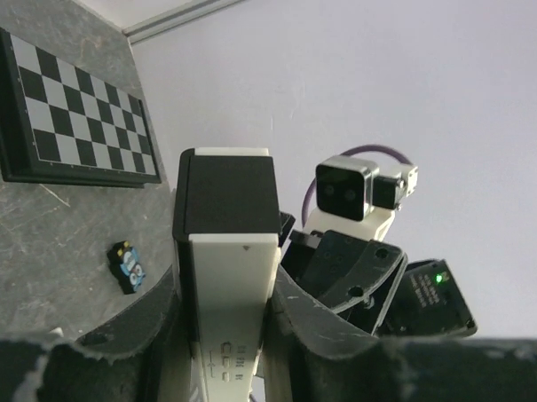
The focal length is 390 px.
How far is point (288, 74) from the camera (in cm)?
78.7
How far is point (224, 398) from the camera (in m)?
0.155
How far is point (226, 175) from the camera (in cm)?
9.3
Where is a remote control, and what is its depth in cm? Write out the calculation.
Position in the image: (228, 266)
Edge pixels: (181, 283), (273, 283)
Span in pixels = 273 − 181 = 92 px
True span ≈ 2.3 cm
Distance = focal length × true span / span in pixels = 390 × 2.3 / 92 = 9.7 cm
